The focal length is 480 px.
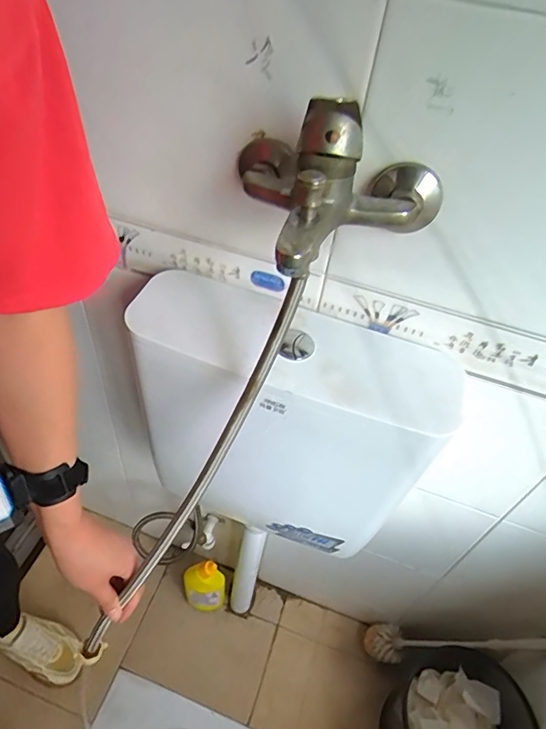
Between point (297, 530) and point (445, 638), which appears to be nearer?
point (297, 530)

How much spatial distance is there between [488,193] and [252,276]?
24.9cm

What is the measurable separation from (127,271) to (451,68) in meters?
0.414

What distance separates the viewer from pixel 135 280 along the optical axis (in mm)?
611

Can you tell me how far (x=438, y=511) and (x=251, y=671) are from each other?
0.608 metres

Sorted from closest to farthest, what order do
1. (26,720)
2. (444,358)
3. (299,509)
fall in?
(444,358) < (299,509) < (26,720)

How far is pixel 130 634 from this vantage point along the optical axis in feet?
3.433

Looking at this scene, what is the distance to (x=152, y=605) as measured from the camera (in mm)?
1094

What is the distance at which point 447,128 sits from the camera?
0.417 meters

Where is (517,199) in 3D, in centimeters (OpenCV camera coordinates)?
(20.8, -14.1, 41.3)

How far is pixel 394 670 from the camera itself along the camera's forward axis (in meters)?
1.037

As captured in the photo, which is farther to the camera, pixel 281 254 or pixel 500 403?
pixel 500 403

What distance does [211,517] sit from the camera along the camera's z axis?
992 millimetres

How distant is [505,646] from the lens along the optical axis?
888mm

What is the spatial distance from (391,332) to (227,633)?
2.842 feet

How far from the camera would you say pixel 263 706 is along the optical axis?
3.301ft

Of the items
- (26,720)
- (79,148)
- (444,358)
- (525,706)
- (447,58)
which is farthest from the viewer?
(26,720)

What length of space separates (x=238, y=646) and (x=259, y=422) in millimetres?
779

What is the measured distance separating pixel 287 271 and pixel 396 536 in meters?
0.626

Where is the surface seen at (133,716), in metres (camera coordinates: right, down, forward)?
(-0.277, 0.695, 0.972)

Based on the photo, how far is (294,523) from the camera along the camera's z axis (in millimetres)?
665

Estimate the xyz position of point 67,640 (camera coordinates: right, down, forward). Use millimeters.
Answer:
(-422, 565, 1003)

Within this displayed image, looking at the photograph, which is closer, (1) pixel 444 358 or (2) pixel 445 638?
(1) pixel 444 358
